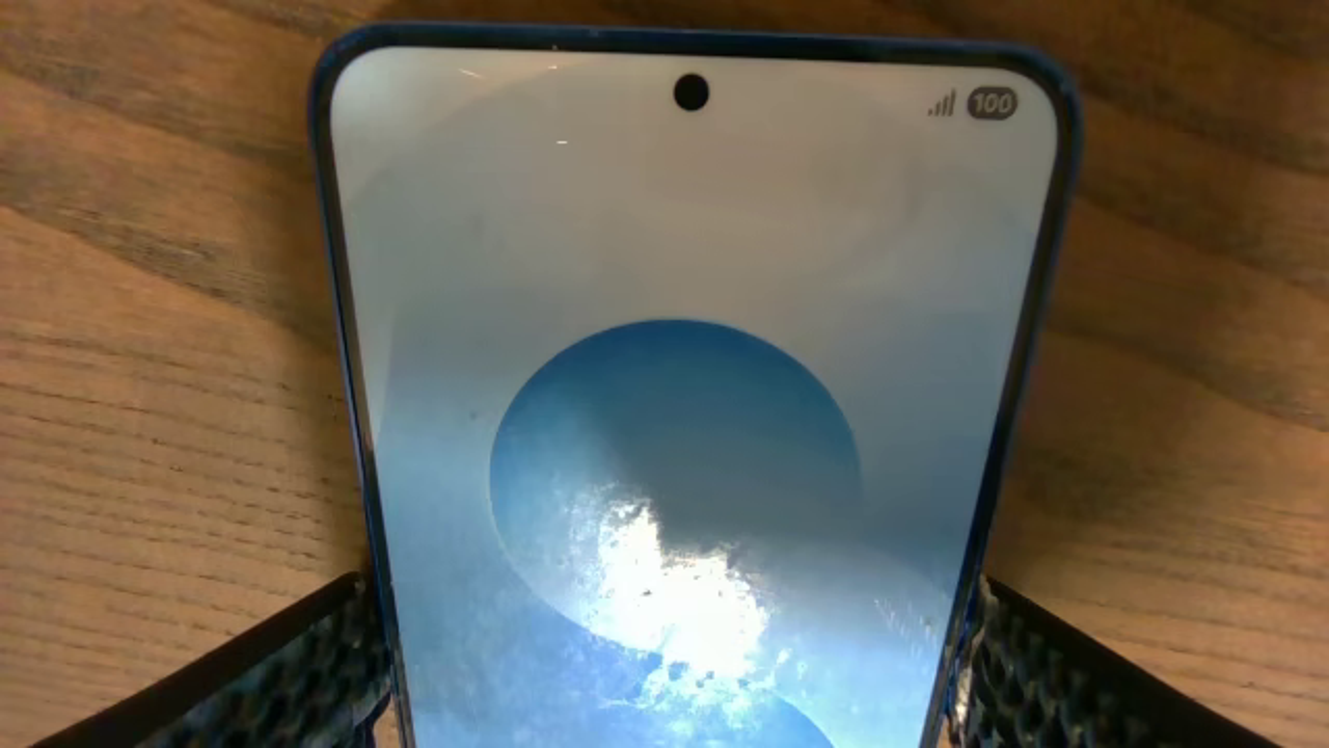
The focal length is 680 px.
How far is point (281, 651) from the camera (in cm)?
7.0
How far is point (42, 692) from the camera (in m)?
0.103
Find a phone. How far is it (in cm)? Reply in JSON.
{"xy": [694, 237], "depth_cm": 6.9}
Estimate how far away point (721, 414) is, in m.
0.076
